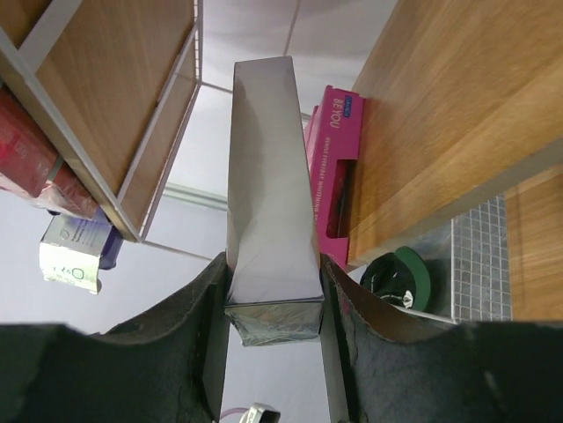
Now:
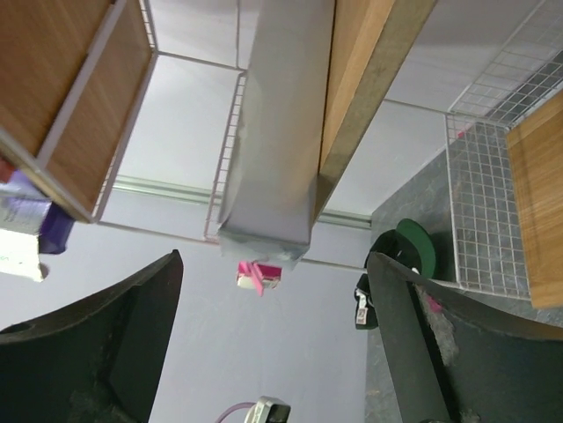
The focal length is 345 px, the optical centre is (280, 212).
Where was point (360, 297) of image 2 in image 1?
hidden
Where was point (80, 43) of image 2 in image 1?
[154, 93]
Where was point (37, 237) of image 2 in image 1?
[99, 258]
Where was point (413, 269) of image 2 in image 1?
[407, 291]
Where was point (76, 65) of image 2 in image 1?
[148, 112]
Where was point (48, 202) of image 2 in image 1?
[110, 226]
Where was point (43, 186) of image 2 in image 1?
[114, 217]
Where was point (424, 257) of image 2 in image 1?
[419, 282]
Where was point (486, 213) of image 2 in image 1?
[480, 252]
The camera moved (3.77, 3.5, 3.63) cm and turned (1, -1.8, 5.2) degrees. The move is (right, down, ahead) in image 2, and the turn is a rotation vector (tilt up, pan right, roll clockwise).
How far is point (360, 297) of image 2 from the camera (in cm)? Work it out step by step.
In image 1: hidden, so can't triangulate
Estimated depth: about 63.4 cm
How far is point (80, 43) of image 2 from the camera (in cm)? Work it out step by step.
In image 1: (154, 93)
Lens distortion: small
Corrected for the turn = (154, 93) rotated by (-1, 1.8, -5.2) degrees = (157, 112)
Shift in x = 157 - 80 = 77 px
Pixels from centre = 157 - 280 = -123 px
Depth = (focal length * move right - pixels from centre * move ahead) / shift = (345 * 3.77 - (-123) * 3.63) / 77 = (1300.65 - (-446.49)) / 77 = 1747.14 / 77 = 22.7 cm
